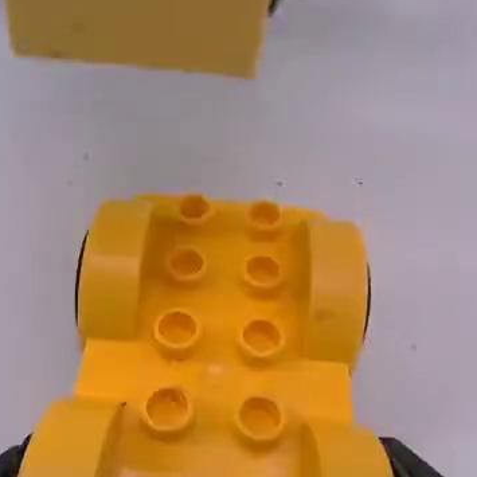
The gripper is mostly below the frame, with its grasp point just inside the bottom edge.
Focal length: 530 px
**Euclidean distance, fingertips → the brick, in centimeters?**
7.5 cm

